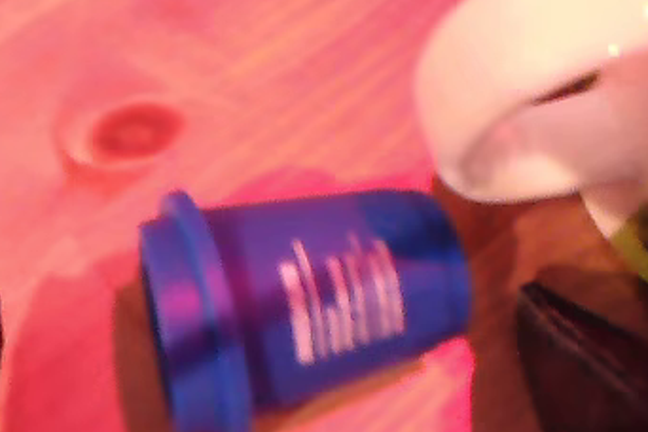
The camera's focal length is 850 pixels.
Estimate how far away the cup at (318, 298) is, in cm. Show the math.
True span ~ 4.5 cm
Opposite edges: (153, 330), (466, 271)
Span in pixels = sqrt((466 - 153)**2 + (330 - 271)**2) = 319 px
Distance from the camera = focal length * true span / span in pixels = 850 * 4.5 / 319 = 12.0 cm
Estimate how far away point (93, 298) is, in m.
0.14
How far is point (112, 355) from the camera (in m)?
0.14
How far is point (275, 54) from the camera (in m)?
0.16
